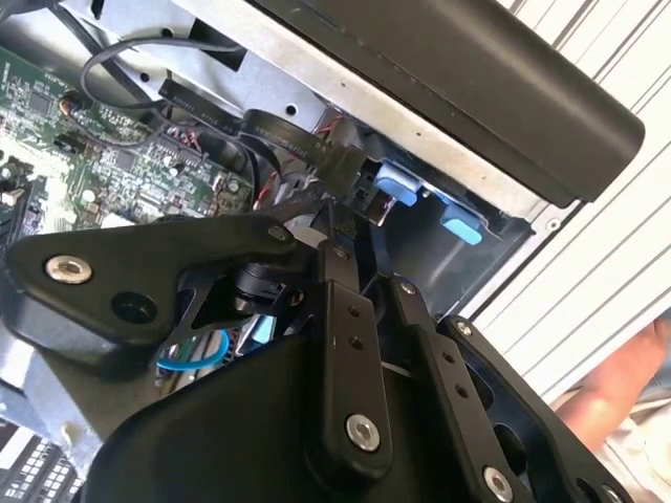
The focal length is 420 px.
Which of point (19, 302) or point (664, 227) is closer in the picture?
point (19, 302)

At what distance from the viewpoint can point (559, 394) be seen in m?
0.446

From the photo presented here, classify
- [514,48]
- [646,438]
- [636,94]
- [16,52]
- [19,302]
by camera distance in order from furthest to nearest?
1. [646,438]
2. [636,94]
3. [16,52]
4. [514,48]
5. [19,302]

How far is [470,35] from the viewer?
118mm

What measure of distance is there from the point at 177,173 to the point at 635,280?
399mm

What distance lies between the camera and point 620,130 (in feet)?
0.440

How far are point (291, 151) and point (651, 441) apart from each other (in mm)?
742

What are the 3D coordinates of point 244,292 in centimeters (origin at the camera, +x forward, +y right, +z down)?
(10.6, -2.3, 1.1)

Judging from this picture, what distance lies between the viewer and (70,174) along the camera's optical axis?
28.5cm

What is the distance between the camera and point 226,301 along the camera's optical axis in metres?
0.105

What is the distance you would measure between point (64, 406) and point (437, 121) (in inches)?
4.63

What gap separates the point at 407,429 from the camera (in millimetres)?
78

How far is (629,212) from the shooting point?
1.103ft

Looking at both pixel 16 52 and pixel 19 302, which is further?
pixel 16 52

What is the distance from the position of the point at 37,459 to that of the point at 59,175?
27.7cm

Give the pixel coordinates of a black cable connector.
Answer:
(350, 172)

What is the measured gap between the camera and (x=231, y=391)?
6.8cm

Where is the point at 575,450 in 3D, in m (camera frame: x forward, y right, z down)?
(0.088, 0.051, 0.042)
